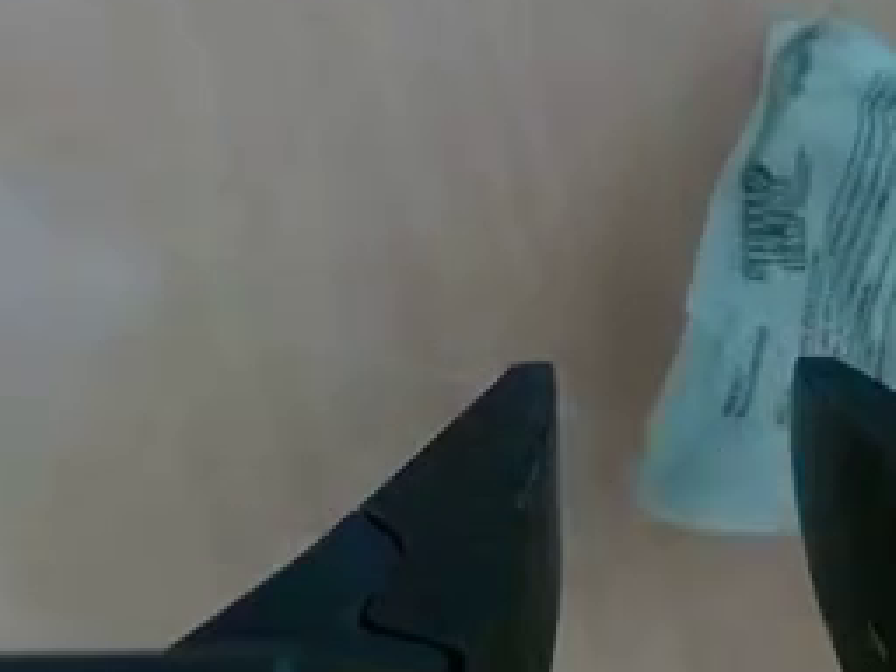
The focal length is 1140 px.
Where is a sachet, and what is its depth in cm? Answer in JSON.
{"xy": [810, 257], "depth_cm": 12.5}
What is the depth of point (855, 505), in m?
0.088
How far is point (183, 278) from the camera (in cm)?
12.9
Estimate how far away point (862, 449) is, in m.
0.086
